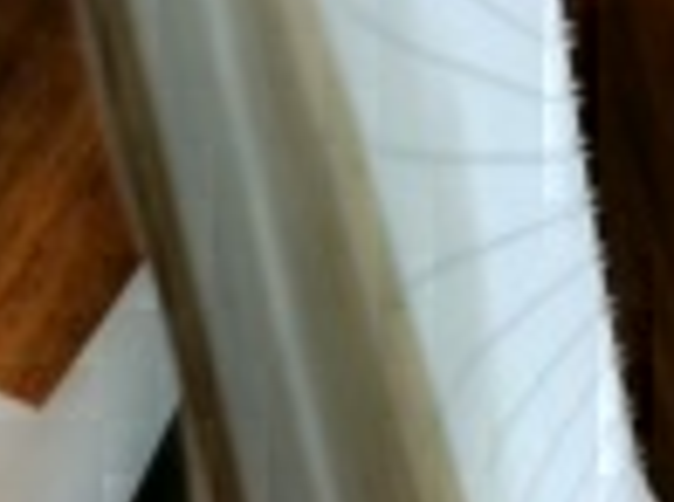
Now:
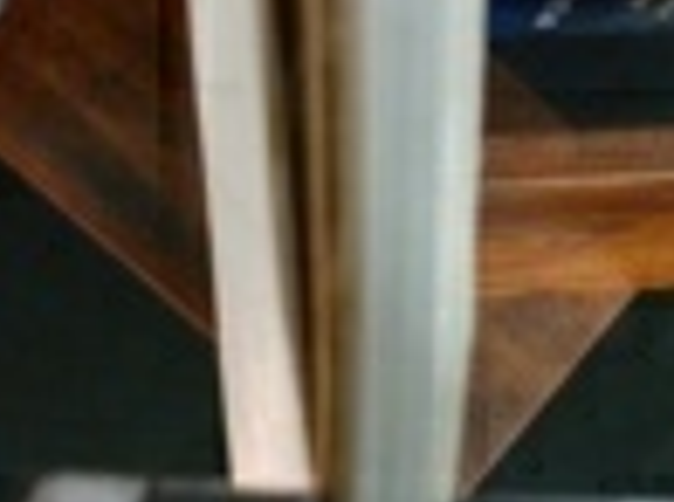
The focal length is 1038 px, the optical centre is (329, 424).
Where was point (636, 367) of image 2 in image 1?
out of view
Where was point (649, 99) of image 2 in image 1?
out of view
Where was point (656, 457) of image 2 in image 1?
out of view
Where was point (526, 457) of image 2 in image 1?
out of view
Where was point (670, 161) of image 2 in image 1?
out of view
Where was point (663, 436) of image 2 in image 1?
out of view
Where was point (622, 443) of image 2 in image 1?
out of view
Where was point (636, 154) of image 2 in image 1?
out of view
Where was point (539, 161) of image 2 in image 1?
out of view
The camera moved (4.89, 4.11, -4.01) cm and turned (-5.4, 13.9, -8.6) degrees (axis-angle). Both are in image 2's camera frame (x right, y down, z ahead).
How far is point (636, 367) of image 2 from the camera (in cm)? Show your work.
Same point in image 1: out of view, so can't triangulate
Depth by eye: about 59.8 cm
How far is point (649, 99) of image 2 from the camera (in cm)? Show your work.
Same point in image 1: out of view, so can't triangulate
Depth by eye: about 52.0 cm
